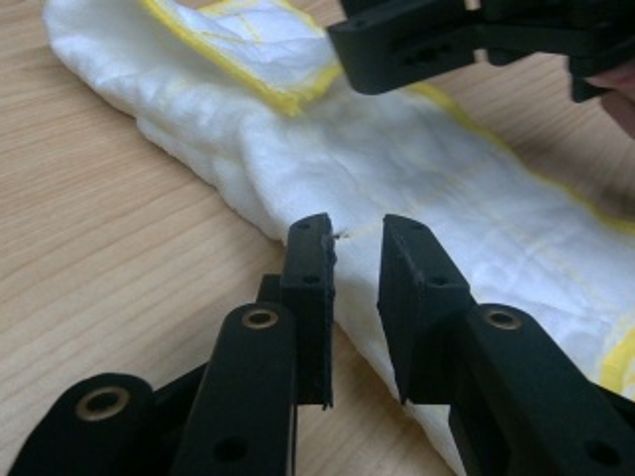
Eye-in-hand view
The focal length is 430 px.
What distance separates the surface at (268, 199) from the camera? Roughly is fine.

13cm.

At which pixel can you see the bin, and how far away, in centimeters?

I can't find the bin in this picture.

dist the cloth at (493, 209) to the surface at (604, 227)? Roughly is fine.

Roughly 5cm.

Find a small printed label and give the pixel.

This photo doesn't show any small printed label.

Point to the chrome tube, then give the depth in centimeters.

I can't spot any chrome tube.

